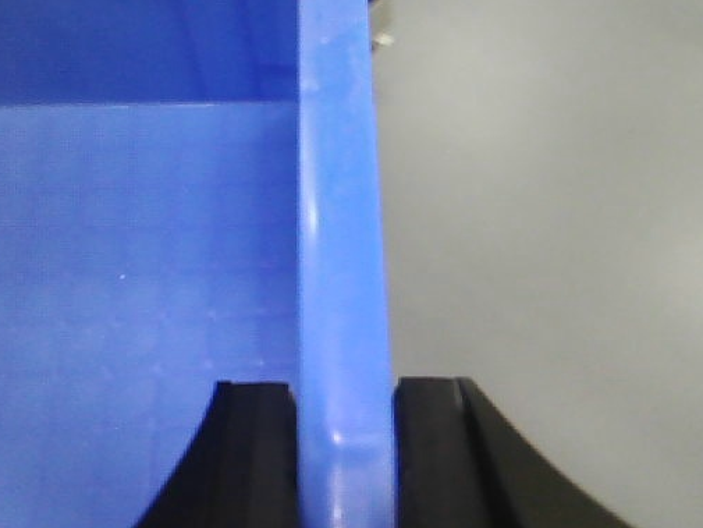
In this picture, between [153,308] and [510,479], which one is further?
[153,308]

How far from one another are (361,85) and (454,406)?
0.058 meters

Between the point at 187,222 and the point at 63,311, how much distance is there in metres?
0.062

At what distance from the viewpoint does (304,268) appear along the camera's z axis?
11.9 centimetres

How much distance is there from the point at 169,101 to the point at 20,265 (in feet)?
0.310

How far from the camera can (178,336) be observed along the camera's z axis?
293 mm

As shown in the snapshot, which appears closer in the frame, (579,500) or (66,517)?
(579,500)

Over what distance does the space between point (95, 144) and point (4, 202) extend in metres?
0.054

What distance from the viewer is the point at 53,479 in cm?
26.1

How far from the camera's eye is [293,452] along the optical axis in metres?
0.103

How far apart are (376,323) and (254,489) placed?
0.096ft

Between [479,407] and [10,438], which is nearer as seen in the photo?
[479,407]

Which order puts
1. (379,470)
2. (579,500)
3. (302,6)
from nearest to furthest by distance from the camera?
(579,500)
(379,470)
(302,6)

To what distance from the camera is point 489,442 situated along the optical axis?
0.320ft

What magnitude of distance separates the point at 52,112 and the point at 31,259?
0.065m

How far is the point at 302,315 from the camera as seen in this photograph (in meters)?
0.119

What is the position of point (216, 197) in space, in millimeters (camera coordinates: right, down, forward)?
(-61, -30, 312)

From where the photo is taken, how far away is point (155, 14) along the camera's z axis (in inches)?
9.94

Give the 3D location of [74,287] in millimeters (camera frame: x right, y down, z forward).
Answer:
(-114, 10, 283)

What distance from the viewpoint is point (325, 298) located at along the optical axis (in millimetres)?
102

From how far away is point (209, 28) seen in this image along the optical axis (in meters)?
0.255

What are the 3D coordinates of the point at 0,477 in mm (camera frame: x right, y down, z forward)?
(-130, 79, 259)

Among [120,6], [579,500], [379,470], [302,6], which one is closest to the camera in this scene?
[579,500]
